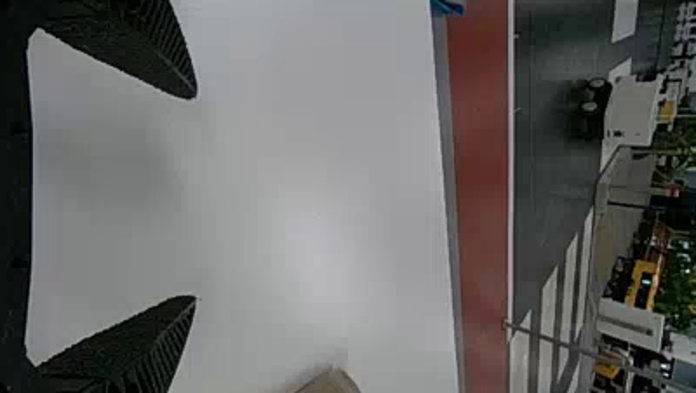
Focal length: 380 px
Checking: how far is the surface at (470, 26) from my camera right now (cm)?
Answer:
Maybe 212.7 centimetres.
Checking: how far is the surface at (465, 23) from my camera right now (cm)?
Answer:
Maybe 207.8 centimetres.
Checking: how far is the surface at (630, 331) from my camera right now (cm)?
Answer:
Maybe 590.7 centimetres.
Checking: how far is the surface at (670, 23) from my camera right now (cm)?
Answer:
Maybe 867.8 centimetres.
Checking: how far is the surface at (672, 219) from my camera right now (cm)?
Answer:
Maybe 937.1 centimetres.
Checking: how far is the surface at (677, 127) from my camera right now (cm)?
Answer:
Maybe 690.1 centimetres.
